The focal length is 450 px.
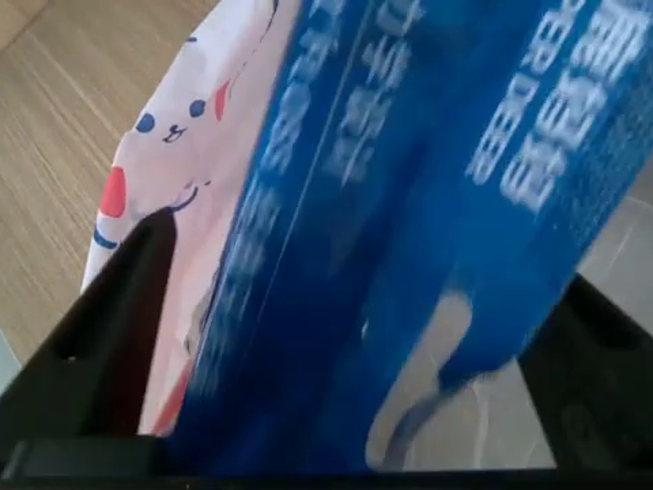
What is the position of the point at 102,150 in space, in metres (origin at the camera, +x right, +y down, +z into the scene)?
(-0.130, -0.055, 0.243)

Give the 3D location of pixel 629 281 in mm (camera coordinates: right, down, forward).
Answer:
(104, 12, 161)

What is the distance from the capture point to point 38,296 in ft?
0.759

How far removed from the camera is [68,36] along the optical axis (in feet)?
0.885

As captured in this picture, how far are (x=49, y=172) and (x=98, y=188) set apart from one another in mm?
40

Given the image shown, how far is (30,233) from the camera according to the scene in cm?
24.2

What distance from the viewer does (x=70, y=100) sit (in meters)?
0.257

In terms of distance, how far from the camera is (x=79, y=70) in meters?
0.261

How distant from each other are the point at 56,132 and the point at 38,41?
0.075m

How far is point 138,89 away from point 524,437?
0.834 feet

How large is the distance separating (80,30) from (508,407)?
0.315m

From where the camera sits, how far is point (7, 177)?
0.839 feet

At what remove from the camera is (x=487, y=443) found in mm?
162

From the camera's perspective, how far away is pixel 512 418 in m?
0.162

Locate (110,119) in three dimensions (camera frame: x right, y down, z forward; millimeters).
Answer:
(-126, -74, 247)

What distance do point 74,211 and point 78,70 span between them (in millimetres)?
94

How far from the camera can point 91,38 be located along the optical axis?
26.5 cm
